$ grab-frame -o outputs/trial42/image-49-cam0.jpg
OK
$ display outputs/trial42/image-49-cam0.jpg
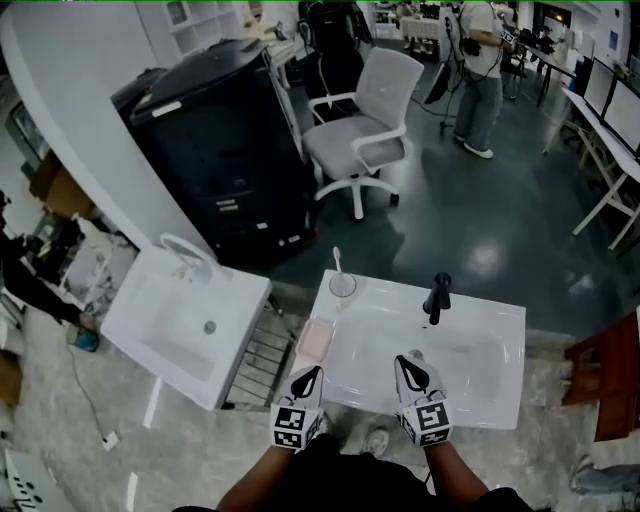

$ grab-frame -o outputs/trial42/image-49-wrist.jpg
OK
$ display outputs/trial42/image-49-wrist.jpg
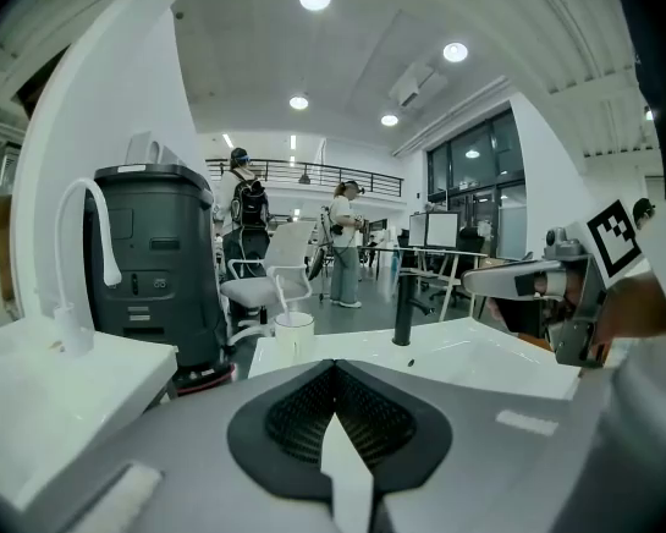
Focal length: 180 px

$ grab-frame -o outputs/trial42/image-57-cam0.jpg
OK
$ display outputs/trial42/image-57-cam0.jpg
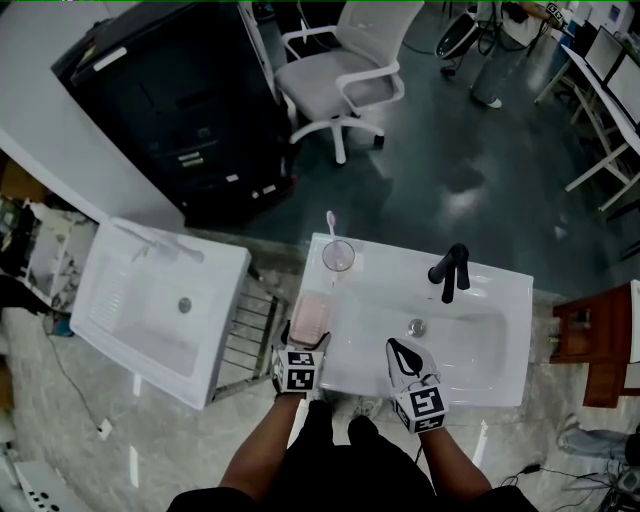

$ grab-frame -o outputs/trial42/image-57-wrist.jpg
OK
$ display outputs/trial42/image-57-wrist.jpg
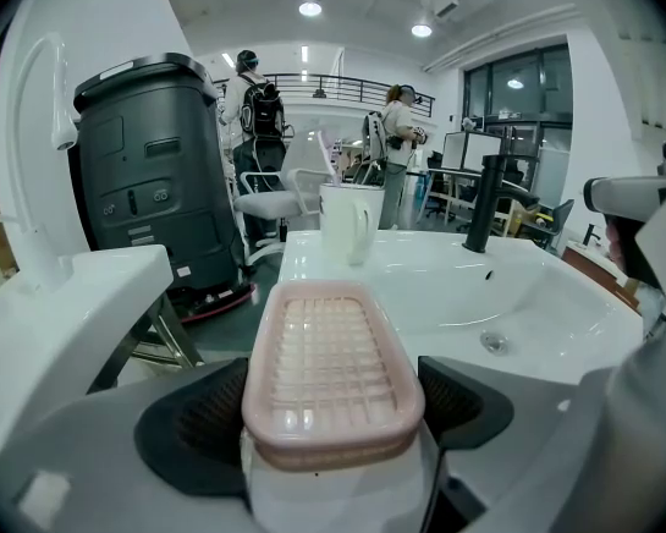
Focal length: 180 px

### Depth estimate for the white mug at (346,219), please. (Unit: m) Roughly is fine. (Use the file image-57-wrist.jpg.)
0.19

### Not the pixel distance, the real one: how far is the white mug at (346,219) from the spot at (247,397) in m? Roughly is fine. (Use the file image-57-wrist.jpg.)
0.18

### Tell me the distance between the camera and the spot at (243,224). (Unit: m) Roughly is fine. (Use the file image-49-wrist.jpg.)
1.44

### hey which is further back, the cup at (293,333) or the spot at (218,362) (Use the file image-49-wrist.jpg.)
spot at (218,362)

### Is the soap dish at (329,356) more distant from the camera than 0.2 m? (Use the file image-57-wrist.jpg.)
no

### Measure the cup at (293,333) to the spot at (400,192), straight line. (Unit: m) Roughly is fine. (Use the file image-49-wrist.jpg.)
7.14

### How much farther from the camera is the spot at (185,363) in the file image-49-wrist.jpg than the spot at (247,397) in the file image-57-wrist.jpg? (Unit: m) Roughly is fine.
0.56

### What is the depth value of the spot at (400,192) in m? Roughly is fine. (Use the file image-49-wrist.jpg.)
6.36

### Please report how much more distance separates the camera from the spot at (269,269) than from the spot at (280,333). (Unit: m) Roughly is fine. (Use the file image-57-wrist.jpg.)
1.01

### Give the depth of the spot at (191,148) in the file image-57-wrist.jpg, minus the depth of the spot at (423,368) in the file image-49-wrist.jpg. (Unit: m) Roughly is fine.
0.16

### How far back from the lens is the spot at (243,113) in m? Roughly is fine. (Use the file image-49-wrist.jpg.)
4.49

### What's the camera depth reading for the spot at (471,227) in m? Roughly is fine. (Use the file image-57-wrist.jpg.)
0.30

